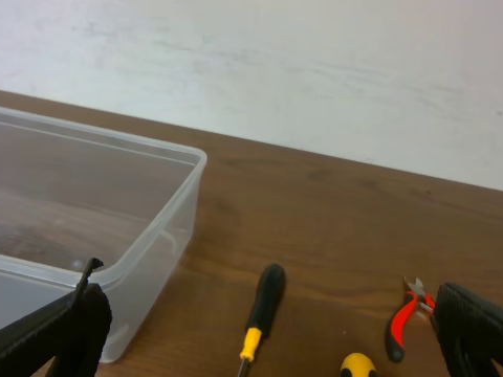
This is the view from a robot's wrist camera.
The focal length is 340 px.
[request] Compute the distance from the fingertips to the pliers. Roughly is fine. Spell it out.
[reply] thirty centimetres
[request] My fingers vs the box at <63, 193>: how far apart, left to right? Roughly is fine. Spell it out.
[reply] twenty-four centimetres to the left
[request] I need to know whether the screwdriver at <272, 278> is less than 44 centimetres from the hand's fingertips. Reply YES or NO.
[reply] YES
